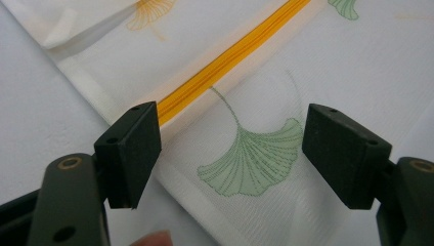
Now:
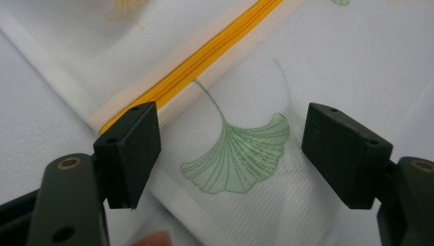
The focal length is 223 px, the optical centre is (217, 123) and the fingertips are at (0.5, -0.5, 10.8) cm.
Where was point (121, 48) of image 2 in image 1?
[142, 56]
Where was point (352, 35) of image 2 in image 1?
[361, 47]
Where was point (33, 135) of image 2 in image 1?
[59, 135]
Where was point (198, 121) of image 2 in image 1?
[214, 126]
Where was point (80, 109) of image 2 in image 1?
[104, 112]
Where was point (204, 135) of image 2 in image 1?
[220, 139]
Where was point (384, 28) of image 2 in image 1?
[392, 41]
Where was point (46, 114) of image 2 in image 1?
[72, 116]
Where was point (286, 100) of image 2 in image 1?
[298, 107]
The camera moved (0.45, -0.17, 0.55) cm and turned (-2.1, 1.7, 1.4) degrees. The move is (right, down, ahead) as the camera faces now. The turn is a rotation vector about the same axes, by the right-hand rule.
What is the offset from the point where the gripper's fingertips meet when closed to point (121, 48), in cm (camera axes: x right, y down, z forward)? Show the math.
In image 1: (142, 56)
Lens distortion: small
Without the rotation = (142, 56) rotated by (2.1, -1.7, -1.4) degrees = (132, 48)
Disparity in x = 132 - 121 = 11 px
Pixels from centre = 132 - 217 = -85 px
Depth = (focal length * move right - pixels from centre * move ahead) / disparity = (223 * 0.45 - (-85) * 0.55) / 11 = (100.35 - (-46.75)) / 11 = 147.1 / 11 = 13.4 cm
Right of the camera = (x - centre x) * depth / focal length = (121 - 217) * 13.4 / 223 = -5.8 cm
Down from the camera = (y - centre y) * depth / focal length = (48 - 123) * 13.4 / 223 = -4.5 cm
From the fingertips = (right, down, depth) - fingertips = (-5.8, -4.5, 13.4) - (0.5, -0.5, 10.8) = (-6.3, -4.0, 2.6) cm
Between the fingers? no
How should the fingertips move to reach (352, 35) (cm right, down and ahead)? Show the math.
In image 1: (361, 47)
Lens distortion: small
Without the rotation = (361, 47) rotated by (2.1, -1.7, -1.4) degrees = (352, 36)
Disparity in y = 36 - 35 = 1 px, too small to triangulate
Depth by eye: about 13.0 cm
Right of the camera = (x - centre x) * depth / focal length = (352 - 217) * 13.0 / 223 = 7.9 cm
Down from the camera = (y - centre y) * depth / focal length = (35 - 123) * 13.0 / 223 = -5.1 cm
From the fingertips = (right, down, depth) - fingertips = (7.9, -5.1, 13.0) - (0.5, -0.5, 10.8) = (7.4, -4.6, 2.2) cm
Between the fingers? no
